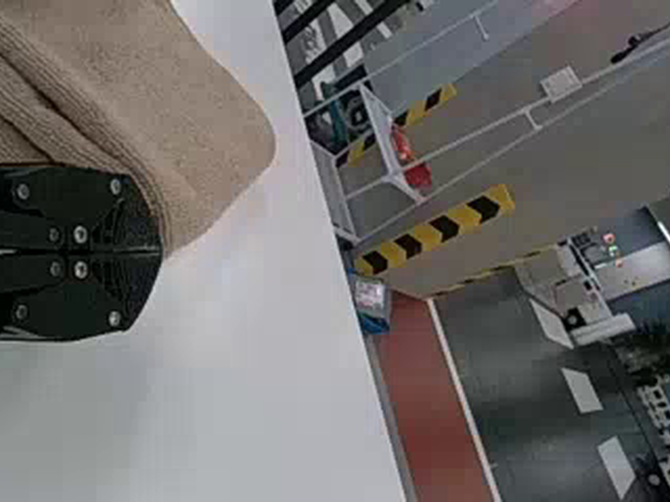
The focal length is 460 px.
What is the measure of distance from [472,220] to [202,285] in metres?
1.893

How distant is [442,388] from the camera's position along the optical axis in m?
2.631

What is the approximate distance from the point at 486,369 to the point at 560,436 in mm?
1511

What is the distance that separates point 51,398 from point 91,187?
0.088 metres

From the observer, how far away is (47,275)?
0.458 ft

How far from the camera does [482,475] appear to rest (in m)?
2.547

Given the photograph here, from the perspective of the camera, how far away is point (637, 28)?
1793mm

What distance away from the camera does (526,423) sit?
3.634 m

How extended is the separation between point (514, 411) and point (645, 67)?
265.1 cm

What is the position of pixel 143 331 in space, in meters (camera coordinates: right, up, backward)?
(-0.096, -0.040, -0.223)

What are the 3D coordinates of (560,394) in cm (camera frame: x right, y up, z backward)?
(246.0, -157.5, -509.3)

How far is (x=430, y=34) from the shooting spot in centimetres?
235.5

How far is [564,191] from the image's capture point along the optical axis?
6.470ft

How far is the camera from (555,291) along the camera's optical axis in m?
7.765

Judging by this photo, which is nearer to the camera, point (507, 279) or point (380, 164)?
point (380, 164)

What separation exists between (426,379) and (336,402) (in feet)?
7.613

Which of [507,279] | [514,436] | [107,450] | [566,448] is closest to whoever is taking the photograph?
[107,450]

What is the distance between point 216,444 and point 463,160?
2007 millimetres

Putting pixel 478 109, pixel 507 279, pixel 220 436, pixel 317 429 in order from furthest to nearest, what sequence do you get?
pixel 507 279 > pixel 478 109 > pixel 317 429 > pixel 220 436

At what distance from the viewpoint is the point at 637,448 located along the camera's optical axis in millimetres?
7891

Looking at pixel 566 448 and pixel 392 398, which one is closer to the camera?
pixel 392 398

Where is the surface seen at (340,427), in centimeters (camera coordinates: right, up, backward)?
(0.3, -12.1, -31.1)

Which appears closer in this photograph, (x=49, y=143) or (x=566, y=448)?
(x=49, y=143)
